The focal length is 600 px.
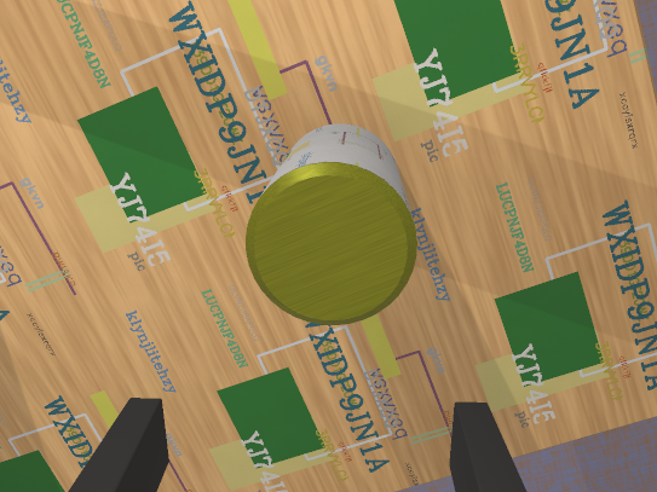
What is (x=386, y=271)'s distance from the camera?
0.751ft

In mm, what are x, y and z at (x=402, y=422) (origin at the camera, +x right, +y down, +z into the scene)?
(48, 115, 392)

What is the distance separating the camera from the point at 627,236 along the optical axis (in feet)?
1.13

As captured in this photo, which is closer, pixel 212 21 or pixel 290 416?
pixel 212 21

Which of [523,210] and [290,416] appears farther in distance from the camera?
[290,416]

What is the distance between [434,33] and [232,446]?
288 mm

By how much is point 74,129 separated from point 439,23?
20.9 cm

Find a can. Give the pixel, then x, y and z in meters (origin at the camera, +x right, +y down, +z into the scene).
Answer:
(333,229), at (0.002, -0.006, 0.225)

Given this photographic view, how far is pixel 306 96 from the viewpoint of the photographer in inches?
12.95

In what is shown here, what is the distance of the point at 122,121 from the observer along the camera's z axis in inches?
13.33

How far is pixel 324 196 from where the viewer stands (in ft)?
0.72

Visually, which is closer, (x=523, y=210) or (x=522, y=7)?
(x=522, y=7)

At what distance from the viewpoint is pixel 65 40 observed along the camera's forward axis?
32.6 centimetres

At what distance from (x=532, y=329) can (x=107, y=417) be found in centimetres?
28.1

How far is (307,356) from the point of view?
38.0 centimetres

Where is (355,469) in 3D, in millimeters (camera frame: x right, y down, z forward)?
(18, 151, 405)

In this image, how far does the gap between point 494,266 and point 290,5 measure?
185mm

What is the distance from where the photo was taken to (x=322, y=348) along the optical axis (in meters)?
0.38
